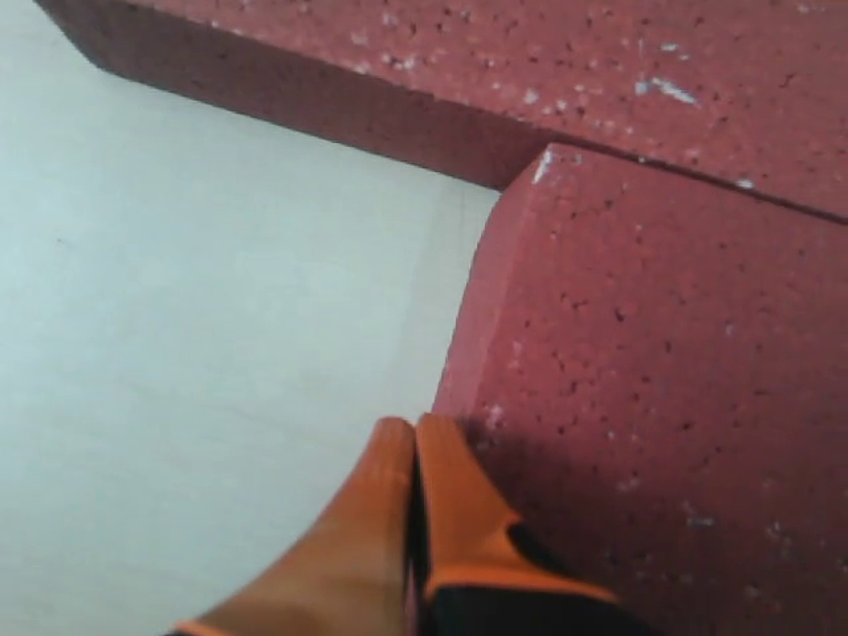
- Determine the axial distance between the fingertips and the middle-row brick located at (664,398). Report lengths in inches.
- ~0.3 in.
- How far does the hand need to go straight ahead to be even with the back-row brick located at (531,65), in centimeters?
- ~3.2 cm.
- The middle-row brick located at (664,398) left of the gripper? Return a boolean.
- False
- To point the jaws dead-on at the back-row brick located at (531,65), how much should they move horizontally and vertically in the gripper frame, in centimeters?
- Right by 2.2 cm / up by 6.8 cm.
